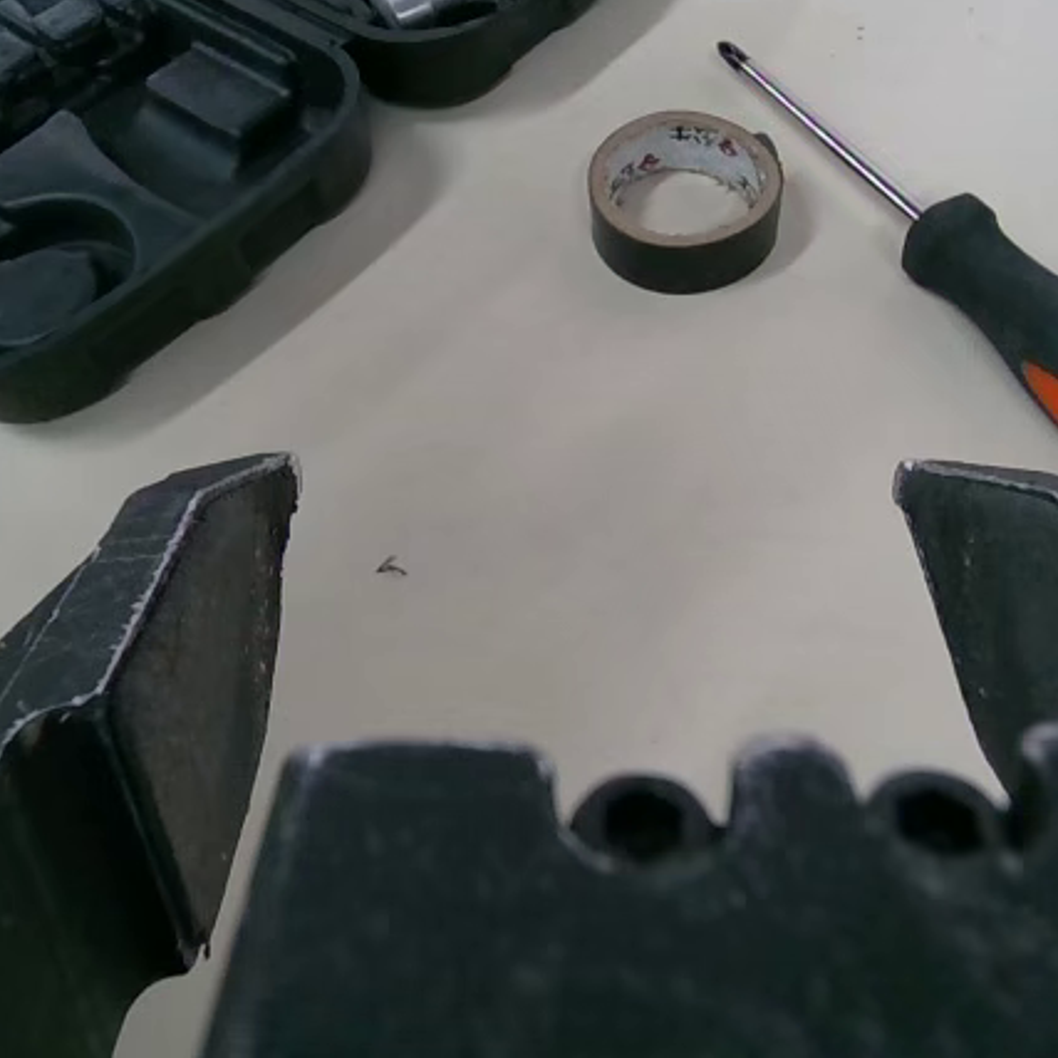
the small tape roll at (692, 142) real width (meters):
0.046
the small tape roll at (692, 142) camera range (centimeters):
25.5
